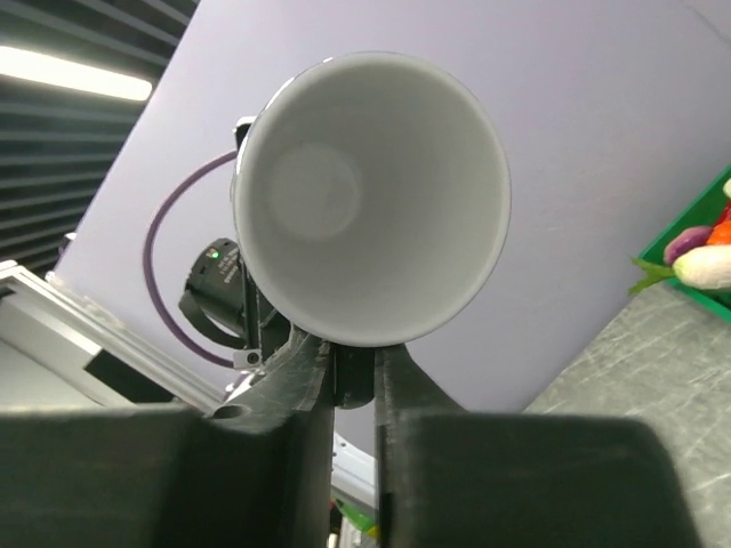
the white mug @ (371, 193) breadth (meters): 0.07
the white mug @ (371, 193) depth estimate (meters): 0.16
